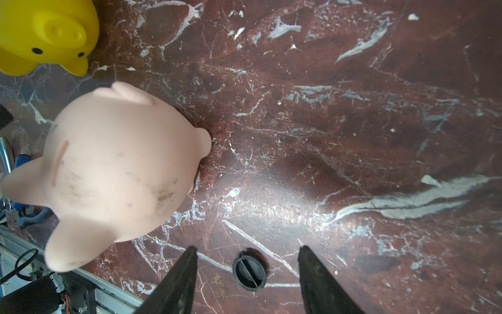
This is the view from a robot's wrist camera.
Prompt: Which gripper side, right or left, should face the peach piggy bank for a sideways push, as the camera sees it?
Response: Left

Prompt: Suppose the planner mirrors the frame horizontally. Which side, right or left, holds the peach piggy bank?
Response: Right

